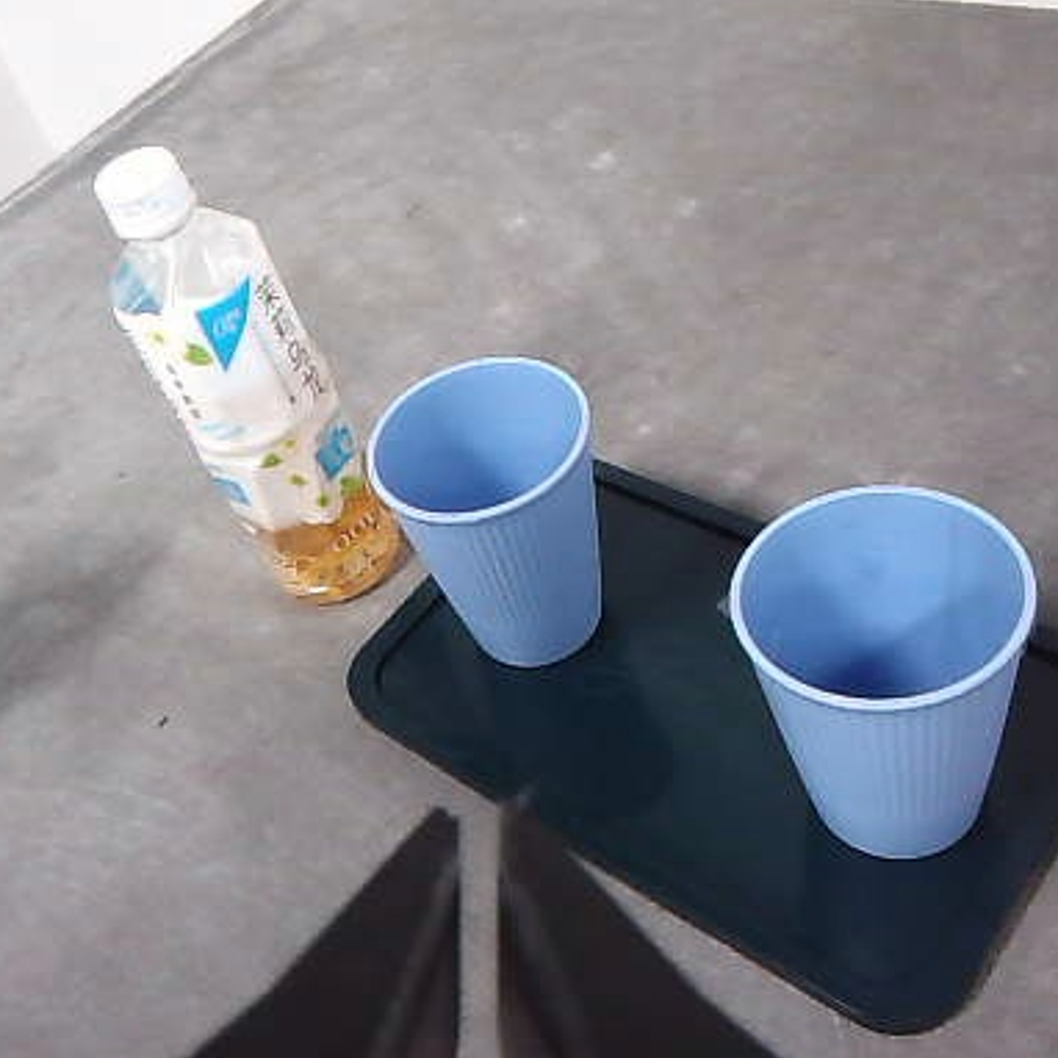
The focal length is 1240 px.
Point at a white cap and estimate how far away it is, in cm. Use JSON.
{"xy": [148, 198], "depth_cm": 42.8}
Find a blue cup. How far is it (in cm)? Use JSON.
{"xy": [486, 441], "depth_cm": 48.5}
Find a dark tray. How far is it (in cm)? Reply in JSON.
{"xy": [638, 743], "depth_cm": 46.5}
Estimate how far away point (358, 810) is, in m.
0.48
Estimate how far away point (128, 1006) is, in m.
0.45
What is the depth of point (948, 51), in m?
0.71
